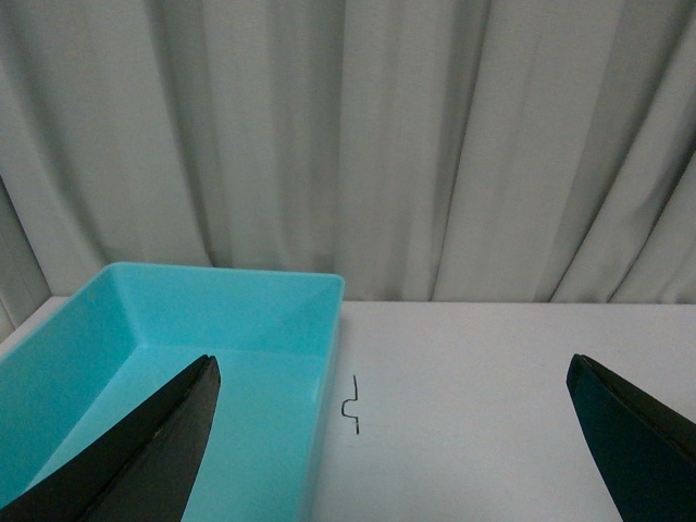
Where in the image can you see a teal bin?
(325, 359)

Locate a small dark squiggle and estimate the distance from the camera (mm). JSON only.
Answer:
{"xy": [356, 394], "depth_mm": 426}

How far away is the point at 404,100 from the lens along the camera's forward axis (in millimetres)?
411

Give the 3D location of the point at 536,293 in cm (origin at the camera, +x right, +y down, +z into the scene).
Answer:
(24.4, 3.3, 55.8)

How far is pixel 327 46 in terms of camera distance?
39.8cm

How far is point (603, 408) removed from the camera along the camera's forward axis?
89 mm

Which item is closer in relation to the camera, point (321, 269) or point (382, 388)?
point (382, 388)

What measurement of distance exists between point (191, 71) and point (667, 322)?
614 mm

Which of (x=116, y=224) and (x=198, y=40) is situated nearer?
(x=198, y=40)

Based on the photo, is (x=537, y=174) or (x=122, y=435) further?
(x=537, y=174)

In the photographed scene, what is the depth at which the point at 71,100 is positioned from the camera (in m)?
0.420

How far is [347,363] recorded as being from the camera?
1.520 feet

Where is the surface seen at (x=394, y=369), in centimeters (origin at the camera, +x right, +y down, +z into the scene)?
(4.9, 10.7, 45.6)

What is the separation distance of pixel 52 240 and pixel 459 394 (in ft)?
1.586

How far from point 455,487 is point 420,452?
0.039 metres

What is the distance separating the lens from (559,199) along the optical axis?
18.58 inches

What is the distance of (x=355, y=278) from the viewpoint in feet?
1.769

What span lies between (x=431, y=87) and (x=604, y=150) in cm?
20.9

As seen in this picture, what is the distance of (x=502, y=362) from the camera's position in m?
0.467
